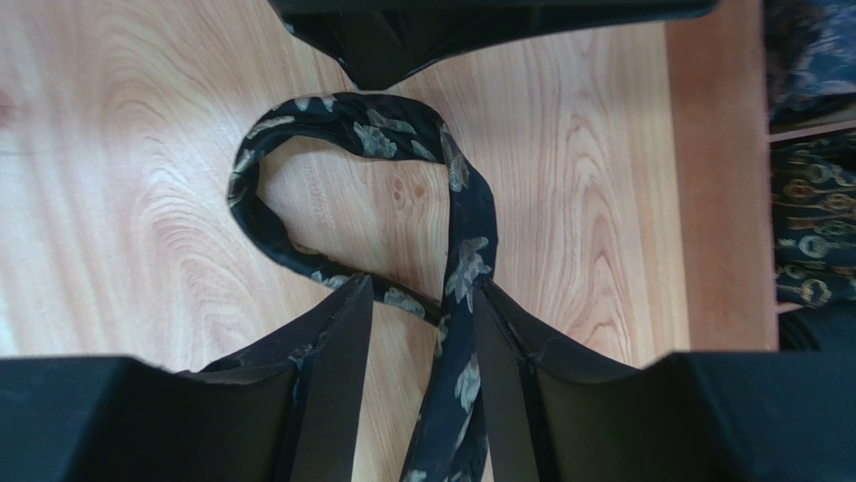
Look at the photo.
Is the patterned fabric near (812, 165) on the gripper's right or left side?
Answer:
Right.
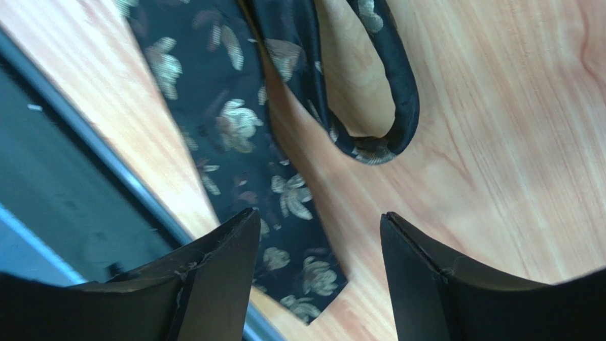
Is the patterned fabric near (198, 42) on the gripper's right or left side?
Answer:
Left.
